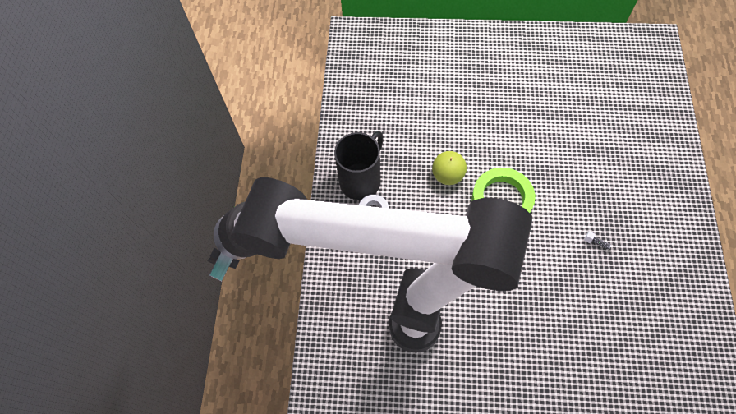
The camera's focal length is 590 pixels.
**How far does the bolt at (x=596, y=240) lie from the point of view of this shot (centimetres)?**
104.4 centimetres

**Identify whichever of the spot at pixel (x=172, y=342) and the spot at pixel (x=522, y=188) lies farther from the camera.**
the spot at pixel (x=172, y=342)

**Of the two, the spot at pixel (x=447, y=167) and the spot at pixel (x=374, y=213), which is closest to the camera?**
the spot at pixel (x=374, y=213)

